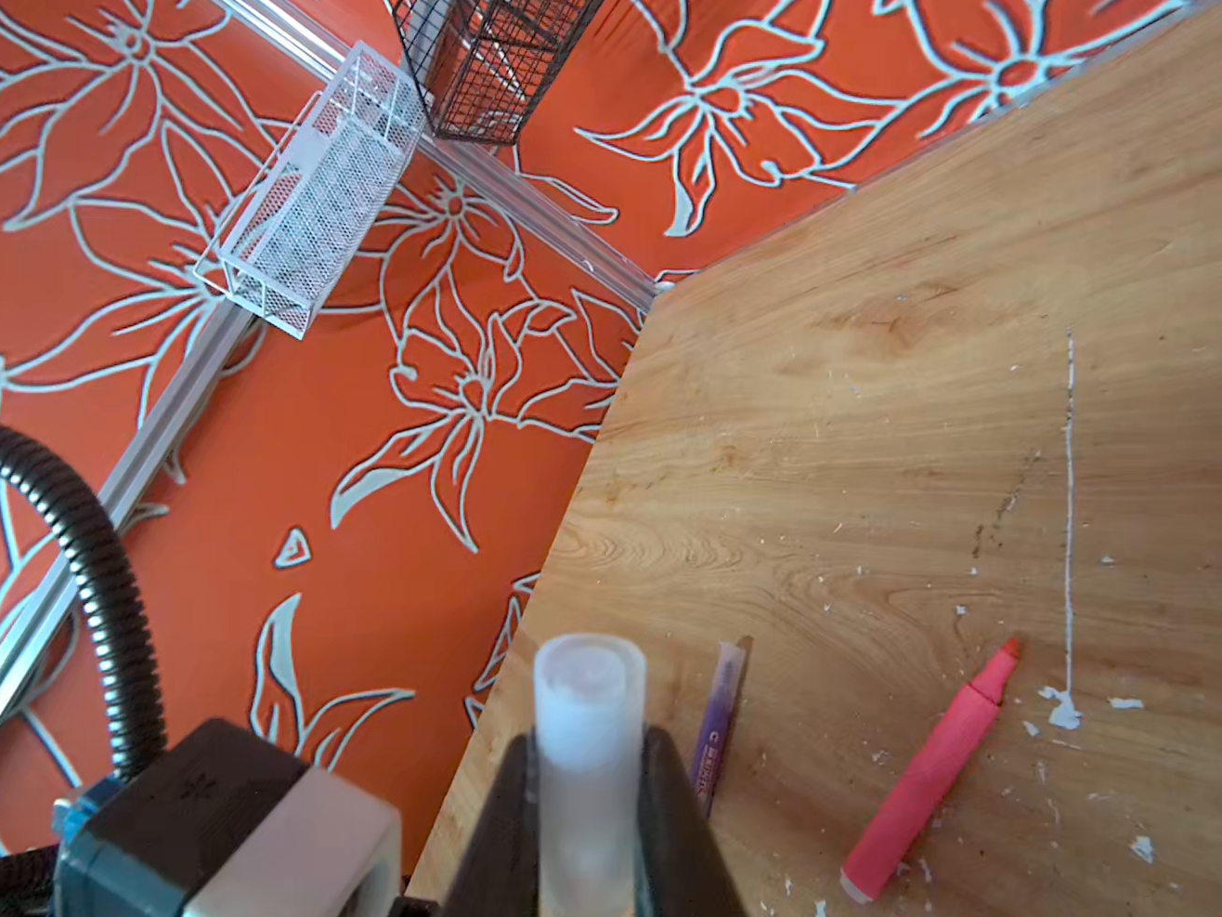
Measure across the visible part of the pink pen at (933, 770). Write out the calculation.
Real size ≈ 12.3 cm
Edge pixels: (851, 895), (1018, 643)
Size in the image = √((1018 - 851)² + (895 - 643)²) = 302 px
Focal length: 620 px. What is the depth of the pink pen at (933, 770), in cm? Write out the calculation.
Depth = focal length · real size / size in the image = 620 · 12.3 / 302 = 25.3 cm
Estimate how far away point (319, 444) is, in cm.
70.2
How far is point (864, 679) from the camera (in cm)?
32.1
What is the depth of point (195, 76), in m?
0.69
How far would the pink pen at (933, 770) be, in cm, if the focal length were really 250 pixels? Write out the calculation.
Depth = focal length · real size / size in the image = 250 · 12.3 / 302 = 10.2 cm
